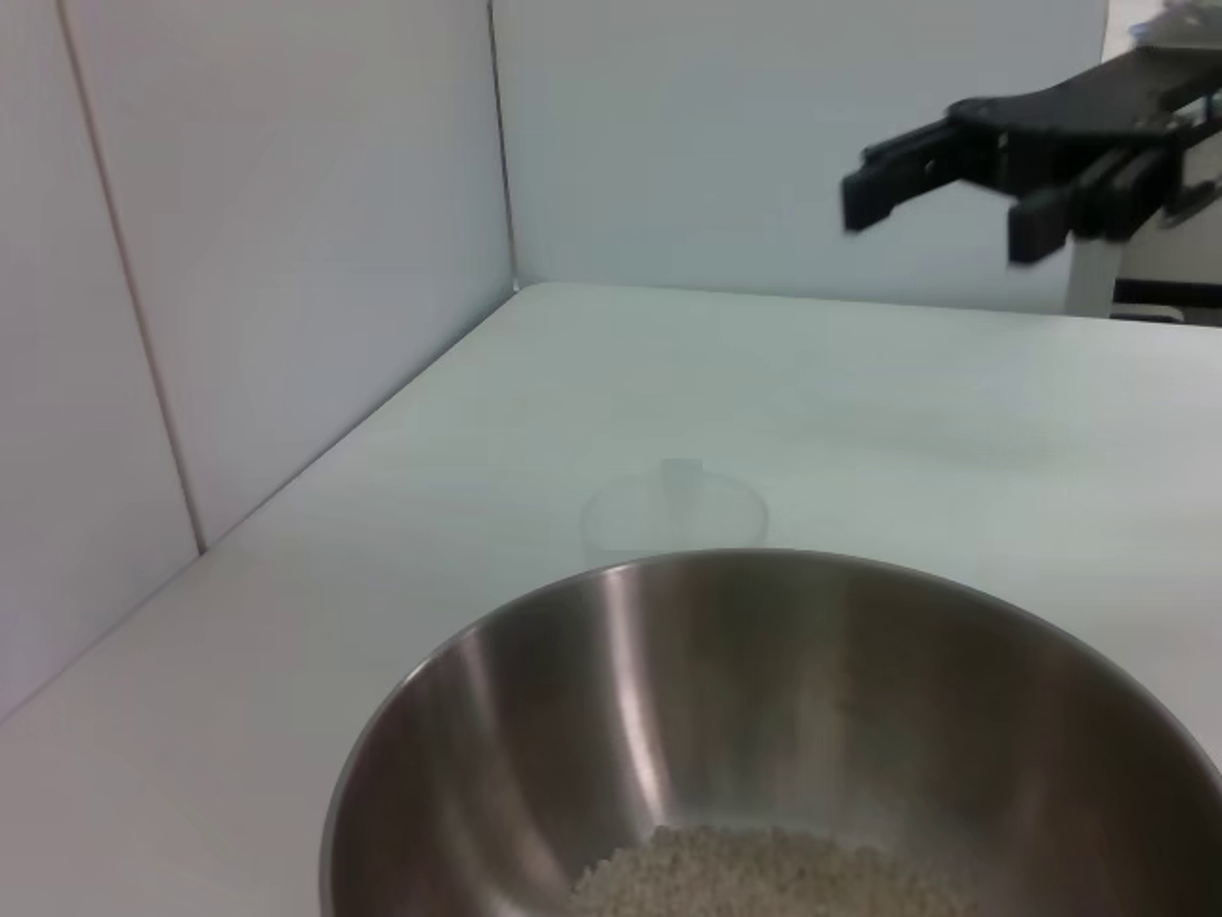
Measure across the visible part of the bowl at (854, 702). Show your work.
Actual size ~ 22.1 cm
Edges: (363, 733), (1186, 733)
Apparent size = 1186 - 363 = 823 px
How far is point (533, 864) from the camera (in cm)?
36.6
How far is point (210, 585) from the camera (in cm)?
54.6
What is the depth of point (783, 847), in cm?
38.4
